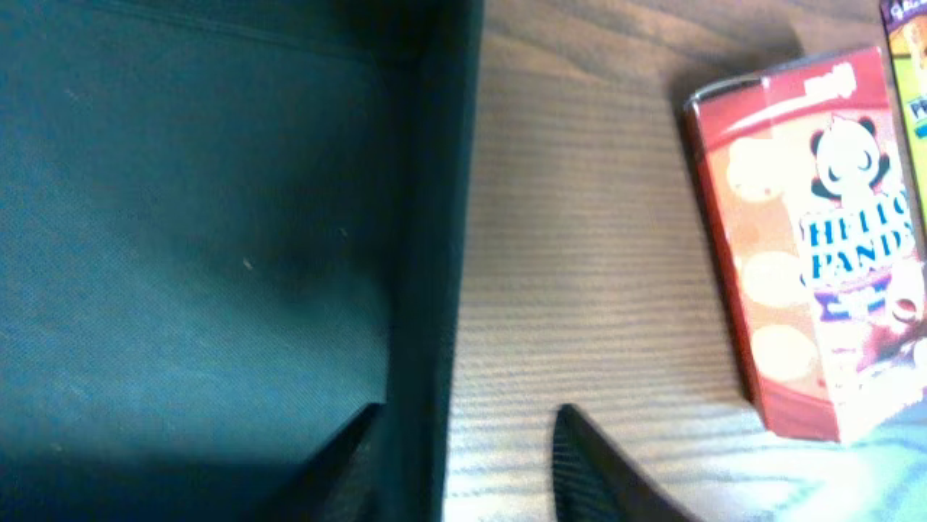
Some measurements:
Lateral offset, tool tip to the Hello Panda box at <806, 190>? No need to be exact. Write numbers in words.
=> Twelve centimetres right
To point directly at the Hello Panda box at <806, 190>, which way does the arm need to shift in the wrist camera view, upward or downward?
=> Up
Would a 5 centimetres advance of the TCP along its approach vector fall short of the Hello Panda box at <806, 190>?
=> Yes
